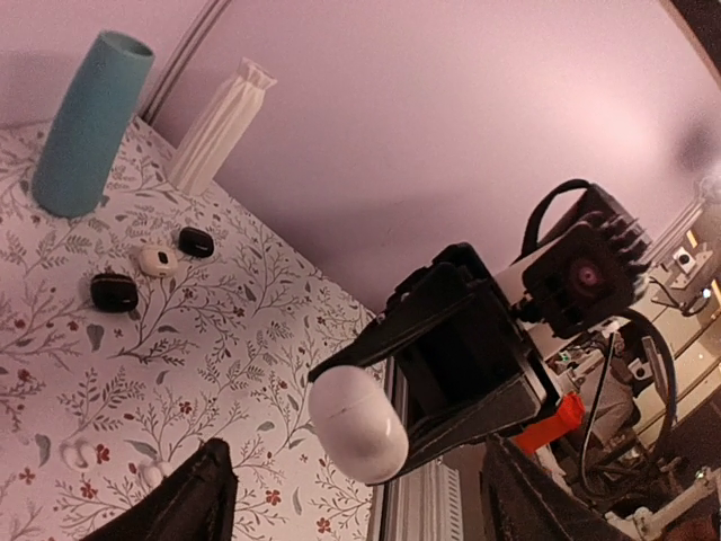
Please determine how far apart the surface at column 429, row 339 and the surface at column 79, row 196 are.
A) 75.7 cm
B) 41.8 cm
B
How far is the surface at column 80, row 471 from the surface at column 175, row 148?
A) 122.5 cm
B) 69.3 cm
B
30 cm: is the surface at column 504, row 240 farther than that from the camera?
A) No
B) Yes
B
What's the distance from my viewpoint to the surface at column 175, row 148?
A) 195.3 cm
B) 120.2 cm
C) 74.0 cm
C
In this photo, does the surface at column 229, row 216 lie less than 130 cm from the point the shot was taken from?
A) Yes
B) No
A
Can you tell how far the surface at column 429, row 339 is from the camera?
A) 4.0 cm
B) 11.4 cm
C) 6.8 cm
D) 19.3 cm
D
